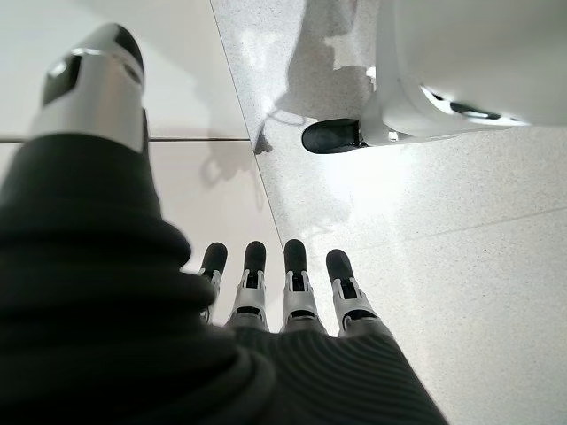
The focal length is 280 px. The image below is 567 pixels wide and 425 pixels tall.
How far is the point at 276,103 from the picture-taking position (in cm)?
56.0

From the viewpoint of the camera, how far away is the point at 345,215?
59.7 cm

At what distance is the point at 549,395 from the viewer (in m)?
0.61

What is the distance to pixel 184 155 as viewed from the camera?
249 mm

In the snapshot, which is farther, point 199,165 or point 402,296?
point 402,296

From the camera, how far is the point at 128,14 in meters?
0.21

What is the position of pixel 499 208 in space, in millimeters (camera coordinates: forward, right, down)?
(569, 466, 24)

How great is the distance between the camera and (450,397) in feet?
2.04

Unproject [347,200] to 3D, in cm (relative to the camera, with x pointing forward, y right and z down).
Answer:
(59.2, 17.7, 0.8)

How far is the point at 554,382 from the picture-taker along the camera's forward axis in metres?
0.61

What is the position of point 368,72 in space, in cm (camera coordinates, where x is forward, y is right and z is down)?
(54.5, 19.9, -23.9)

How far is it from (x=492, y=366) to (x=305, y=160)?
59.6cm

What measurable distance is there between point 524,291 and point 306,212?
1.548 feet

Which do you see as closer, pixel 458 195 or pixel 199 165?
pixel 199 165

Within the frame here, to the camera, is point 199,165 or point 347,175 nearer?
point 199,165

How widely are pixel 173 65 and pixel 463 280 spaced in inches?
26.44

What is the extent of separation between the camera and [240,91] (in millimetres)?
558

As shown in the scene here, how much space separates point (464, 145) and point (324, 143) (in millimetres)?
270

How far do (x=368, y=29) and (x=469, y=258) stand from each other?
50.1 centimetres

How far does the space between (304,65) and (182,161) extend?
40.7 cm

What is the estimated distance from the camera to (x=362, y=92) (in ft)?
1.81
